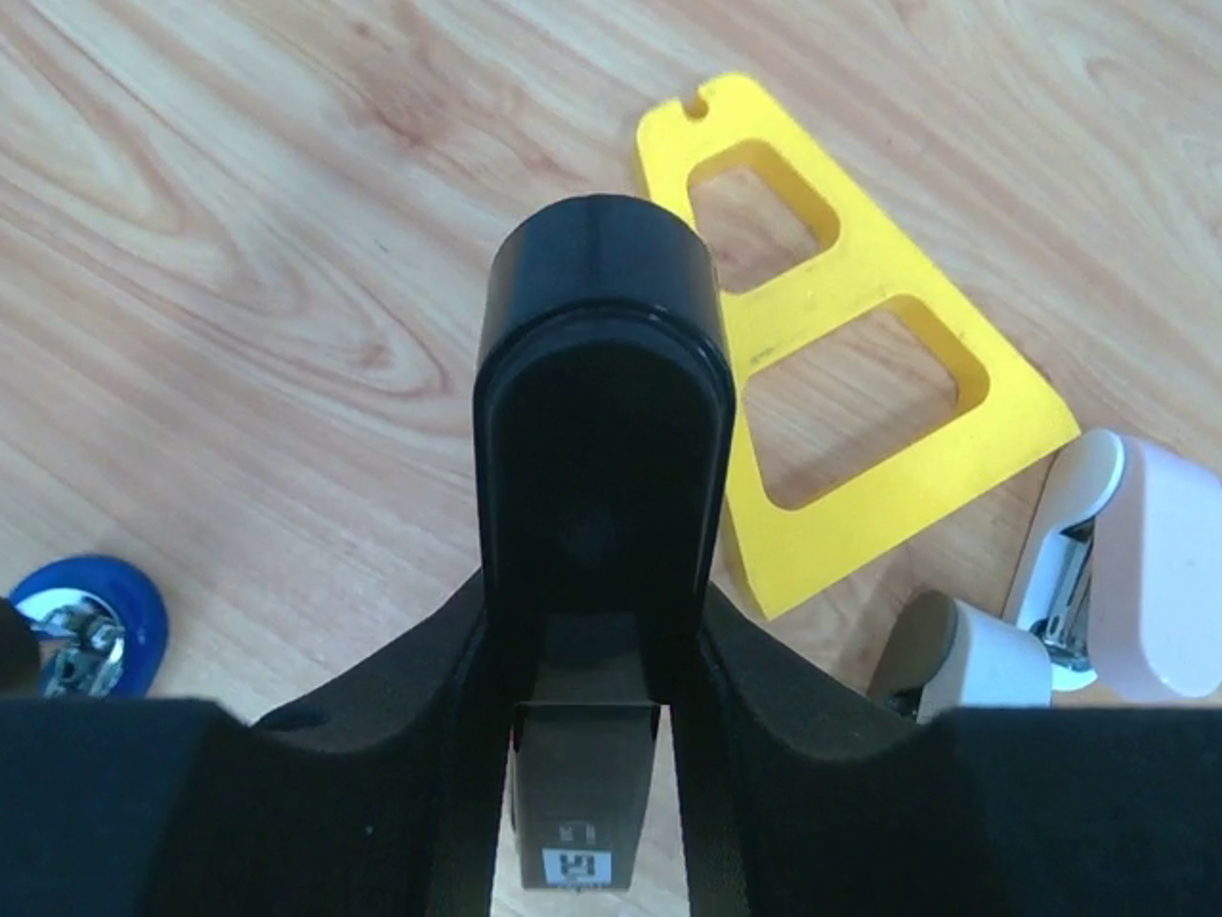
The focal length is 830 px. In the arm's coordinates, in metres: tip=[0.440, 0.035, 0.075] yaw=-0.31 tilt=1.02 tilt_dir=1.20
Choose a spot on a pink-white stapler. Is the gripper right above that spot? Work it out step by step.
Pink-white stapler: at (1117, 597)
Where the gripper would land: (591, 569)
Gap right in the image ≈ 0.122 m
Gap up in the image ≈ -0.003 m
Image right, in the arm's axes = (cos(yaw), sin(yaw)) = (cos(-0.31), sin(-0.31)) = (0.952, -0.305)
Image up, in the arm's axes = (-sin(yaw), cos(yaw)) = (0.305, 0.952)
Move = gap right × image right + gap up × image up = 0.122 × (0.952, -0.305) + (-0.003) × (0.305, 0.952) = (0.115, -0.040) m
New position = tip + move = (0.440, 0.035) + (0.115, -0.040) = (0.555, -0.005) m
Distance to move = √(0.115² + (-0.040)²) = 0.122 m
Lined up (within 0.02 m)? 0.122 ≥ 0.02, so no
